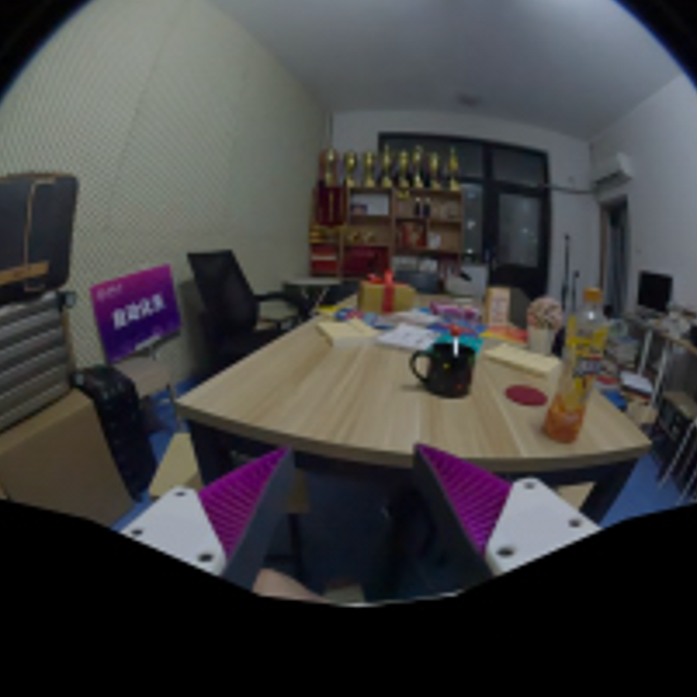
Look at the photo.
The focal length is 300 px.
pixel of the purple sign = (136, 310)
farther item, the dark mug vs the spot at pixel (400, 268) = spot at pixel (400, 268)
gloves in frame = Nope
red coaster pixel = (525, 397)
